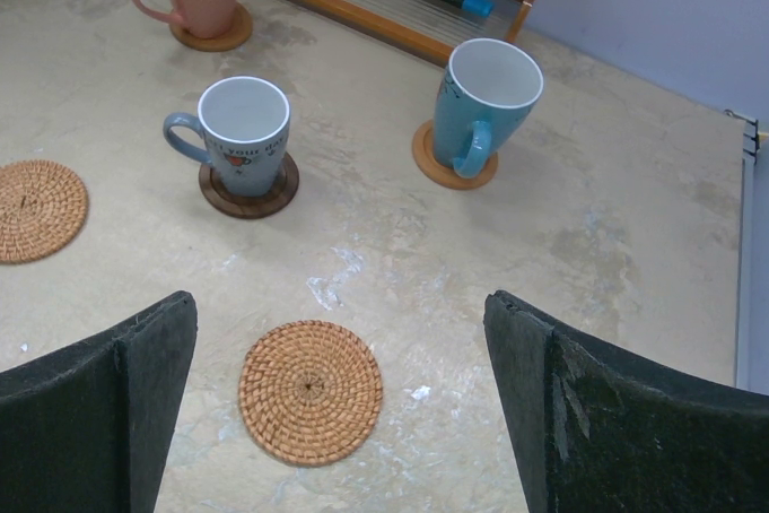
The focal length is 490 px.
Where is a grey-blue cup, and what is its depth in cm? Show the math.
Position in the image: (242, 120)
Edges: (201, 98), (280, 160)
Span in the image = √((280 - 201)² + (160 - 98)²) = 100 px
True span ≈ 7.5 cm
Distance from the camera = focal length · true span / span in the image = 490 · 7.5 / 100 = 36.8 cm
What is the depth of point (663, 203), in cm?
51.0
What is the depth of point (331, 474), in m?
0.342
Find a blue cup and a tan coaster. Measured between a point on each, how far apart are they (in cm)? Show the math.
Blue cup: pixel (490, 86), depth ≈ 44.3 cm
Tan coaster: pixel (311, 383), depth ≈ 36.6 cm
Offset in the image plane ≈ 29.4 cm
Depth offset = 44.3 - 36.6 = 7.7 cm
Straight-line distance = √(offset in the image plane² + depth offset²) = √(29.4² + 7.7²) = 30.4 cm
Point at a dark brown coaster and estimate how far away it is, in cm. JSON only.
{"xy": [242, 207], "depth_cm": 42.9}
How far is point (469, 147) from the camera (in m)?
0.428
